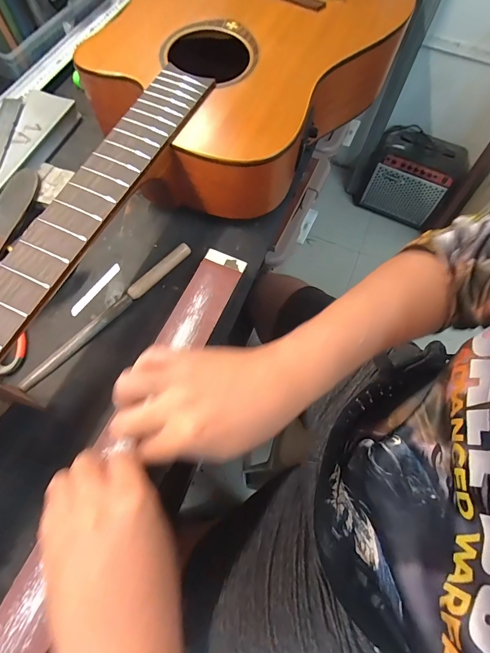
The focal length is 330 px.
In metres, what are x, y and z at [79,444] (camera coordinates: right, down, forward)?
(-0.187, 0.133, 0.372)

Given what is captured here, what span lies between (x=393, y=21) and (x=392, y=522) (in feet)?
2.24

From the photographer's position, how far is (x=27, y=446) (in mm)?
331

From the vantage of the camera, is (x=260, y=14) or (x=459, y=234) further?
(x=260, y=14)

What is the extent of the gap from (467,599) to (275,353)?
0.699 ft

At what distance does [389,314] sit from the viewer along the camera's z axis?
33.3cm

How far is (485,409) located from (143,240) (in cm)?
40.5

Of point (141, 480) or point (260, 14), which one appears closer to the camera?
point (141, 480)

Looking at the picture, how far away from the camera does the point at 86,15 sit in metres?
0.57

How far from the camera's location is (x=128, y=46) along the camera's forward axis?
1.633 ft

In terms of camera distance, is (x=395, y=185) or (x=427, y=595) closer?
(x=427, y=595)

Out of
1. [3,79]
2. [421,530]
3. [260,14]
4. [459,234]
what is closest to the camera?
[421,530]

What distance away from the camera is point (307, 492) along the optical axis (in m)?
0.50

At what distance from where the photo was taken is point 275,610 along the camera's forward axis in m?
0.42

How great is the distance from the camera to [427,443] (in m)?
0.31

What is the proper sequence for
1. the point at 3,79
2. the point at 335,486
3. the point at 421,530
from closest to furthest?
the point at 421,530, the point at 335,486, the point at 3,79

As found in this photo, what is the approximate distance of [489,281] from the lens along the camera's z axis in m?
0.30

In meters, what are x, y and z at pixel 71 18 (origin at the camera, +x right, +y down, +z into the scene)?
(-0.290, -0.516, 0.552)

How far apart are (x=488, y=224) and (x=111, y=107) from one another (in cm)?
45.3

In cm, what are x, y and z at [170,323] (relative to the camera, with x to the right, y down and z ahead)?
(-8.2, -0.3, 36.3)

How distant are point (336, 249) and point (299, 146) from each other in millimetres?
1041

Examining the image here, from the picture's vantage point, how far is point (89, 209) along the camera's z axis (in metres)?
0.30

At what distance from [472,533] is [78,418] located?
1.258 feet
